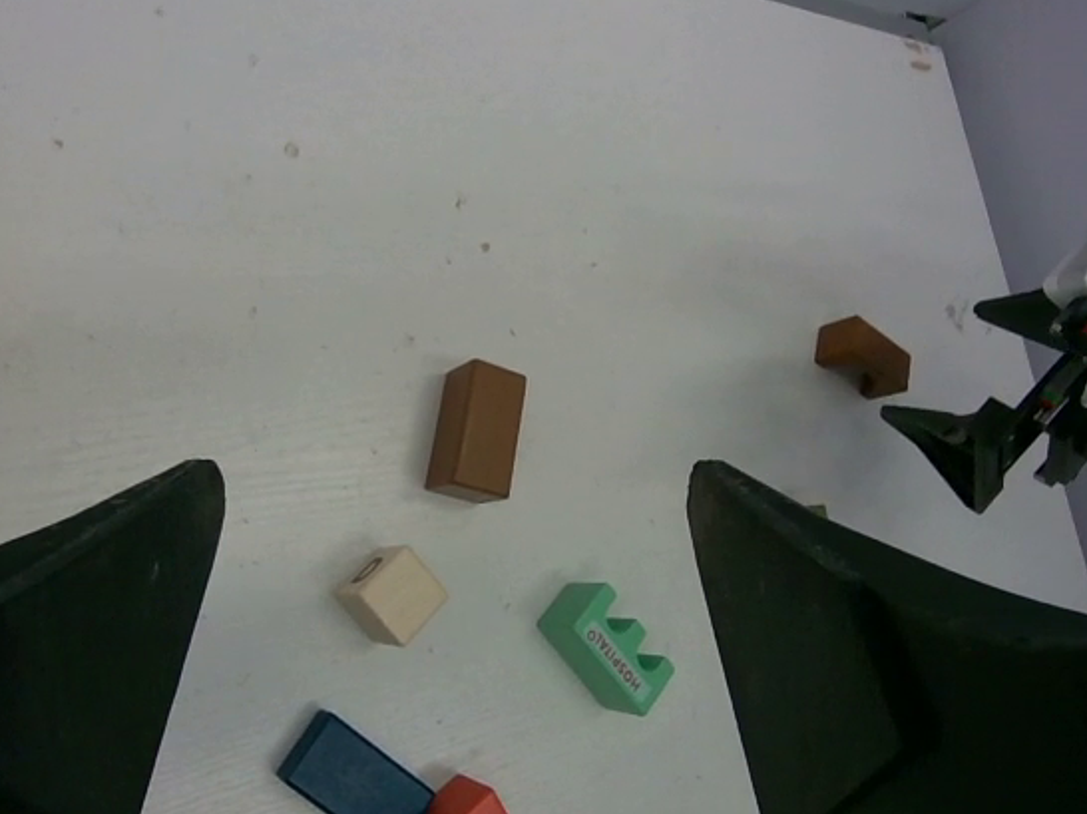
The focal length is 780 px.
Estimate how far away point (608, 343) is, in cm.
44.0
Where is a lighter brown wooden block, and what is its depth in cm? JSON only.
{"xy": [391, 598], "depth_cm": 31.9}
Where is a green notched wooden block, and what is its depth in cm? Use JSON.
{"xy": [626, 679], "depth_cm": 36.4}
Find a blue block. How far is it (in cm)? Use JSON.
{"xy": [333, 767], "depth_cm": 30.7}
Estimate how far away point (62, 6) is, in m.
0.332
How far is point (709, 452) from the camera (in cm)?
46.3
